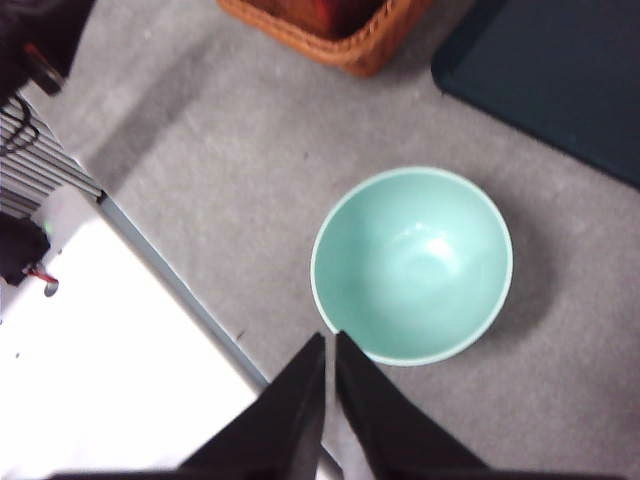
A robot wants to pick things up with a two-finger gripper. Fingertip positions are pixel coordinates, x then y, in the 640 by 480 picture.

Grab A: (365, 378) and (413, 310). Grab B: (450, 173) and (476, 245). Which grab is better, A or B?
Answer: A

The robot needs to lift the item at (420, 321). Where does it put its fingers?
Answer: [[358, 375], [413, 290]]

